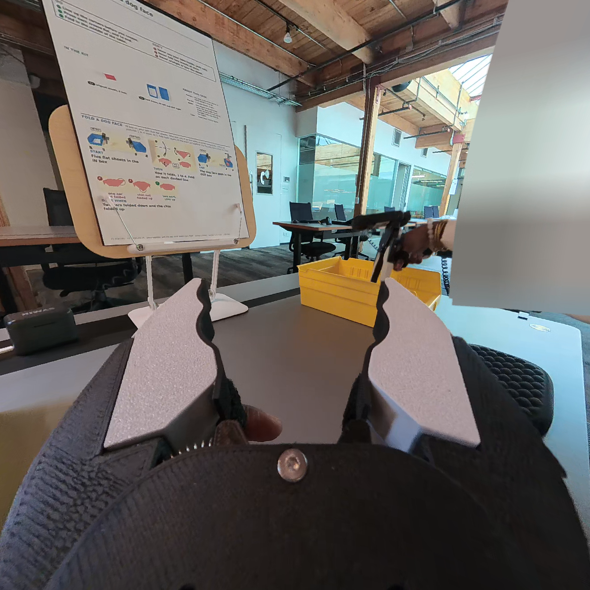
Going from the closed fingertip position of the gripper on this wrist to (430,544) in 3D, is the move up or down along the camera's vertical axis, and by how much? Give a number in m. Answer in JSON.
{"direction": "down", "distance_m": 0.050}

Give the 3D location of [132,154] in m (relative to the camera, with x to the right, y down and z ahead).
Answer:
(-0.283, -0.244, 0.430)

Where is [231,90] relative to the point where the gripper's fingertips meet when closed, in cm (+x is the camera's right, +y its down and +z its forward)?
(-112.8, -364.1, 428.3)

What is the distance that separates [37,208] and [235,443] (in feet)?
22.37

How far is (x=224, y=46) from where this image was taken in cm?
405.8

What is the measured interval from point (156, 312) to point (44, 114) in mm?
7013

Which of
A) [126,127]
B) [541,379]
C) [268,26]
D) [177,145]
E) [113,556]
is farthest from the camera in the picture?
[268,26]

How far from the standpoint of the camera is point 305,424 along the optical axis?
0.29 m

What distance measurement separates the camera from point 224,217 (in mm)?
551

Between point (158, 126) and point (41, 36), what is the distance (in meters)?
6.32

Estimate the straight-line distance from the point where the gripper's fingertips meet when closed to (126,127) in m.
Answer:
0.49

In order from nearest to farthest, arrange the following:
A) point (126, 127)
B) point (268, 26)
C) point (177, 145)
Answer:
point (126, 127) < point (177, 145) < point (268, 26)

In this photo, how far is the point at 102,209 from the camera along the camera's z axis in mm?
404

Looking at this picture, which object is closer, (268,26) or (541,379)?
(541,379)

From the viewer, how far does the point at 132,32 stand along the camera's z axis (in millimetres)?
442

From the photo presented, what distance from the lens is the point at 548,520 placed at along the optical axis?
0.04 m

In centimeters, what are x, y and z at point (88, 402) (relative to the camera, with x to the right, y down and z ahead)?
(-5.4, 2.8, 6.5)

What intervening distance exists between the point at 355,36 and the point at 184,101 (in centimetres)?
474.9

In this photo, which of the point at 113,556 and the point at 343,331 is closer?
the point at 113,556

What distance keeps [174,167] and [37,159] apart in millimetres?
6446

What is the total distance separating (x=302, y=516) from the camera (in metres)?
0.04

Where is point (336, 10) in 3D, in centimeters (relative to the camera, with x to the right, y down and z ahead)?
(54.9, -377.9, 328.9)

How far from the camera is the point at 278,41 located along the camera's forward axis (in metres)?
4.03

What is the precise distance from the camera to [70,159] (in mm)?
378

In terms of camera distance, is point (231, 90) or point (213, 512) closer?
point (213, 512)

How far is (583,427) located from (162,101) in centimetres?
81.2

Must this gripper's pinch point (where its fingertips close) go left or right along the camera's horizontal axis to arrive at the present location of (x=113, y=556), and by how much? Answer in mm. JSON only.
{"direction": "left", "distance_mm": 28}
